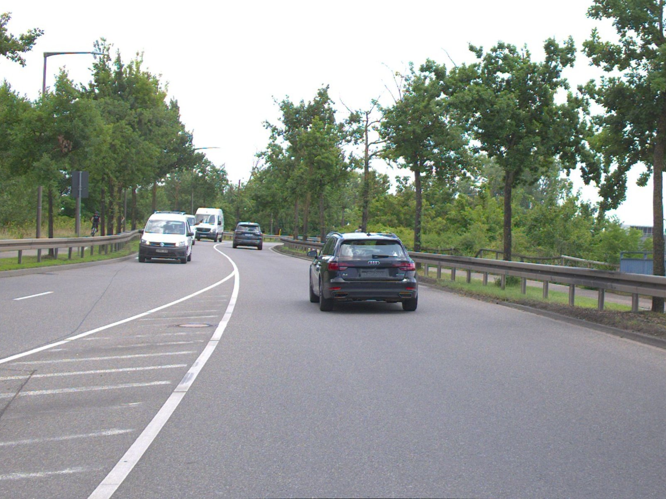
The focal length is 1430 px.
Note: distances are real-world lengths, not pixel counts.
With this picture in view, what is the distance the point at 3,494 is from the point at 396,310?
18.7 m

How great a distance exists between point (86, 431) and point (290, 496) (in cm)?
310

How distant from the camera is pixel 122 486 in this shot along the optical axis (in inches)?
339

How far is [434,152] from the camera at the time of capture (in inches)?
1911

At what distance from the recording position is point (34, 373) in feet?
49.3

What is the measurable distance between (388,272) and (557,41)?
1209cm

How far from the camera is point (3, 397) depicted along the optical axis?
511 inches

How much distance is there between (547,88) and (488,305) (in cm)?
883

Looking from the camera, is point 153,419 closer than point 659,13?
Yes

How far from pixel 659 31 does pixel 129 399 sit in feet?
42.7

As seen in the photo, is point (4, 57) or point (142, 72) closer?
point (4, 57)

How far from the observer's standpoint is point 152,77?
70169 millimetres

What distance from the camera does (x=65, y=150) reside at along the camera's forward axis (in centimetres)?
4638

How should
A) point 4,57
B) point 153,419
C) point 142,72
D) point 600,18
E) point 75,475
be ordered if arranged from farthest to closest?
point 142,72
point 4,57
point 600,18
point 153,419
point 75,475

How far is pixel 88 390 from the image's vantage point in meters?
13.6

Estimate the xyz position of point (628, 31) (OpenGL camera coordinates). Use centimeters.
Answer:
(466, 342, -2243)

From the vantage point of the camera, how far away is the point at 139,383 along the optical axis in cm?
1417

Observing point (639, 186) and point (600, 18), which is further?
point (639, 186)

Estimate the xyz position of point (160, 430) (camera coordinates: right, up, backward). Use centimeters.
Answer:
(-134, -139, -1106)

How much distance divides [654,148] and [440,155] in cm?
2305

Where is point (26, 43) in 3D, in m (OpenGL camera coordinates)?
(-7.22, 4.82, -33.63)

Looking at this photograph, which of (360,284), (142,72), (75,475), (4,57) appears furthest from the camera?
(142,72)

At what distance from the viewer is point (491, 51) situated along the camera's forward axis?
35047 mm
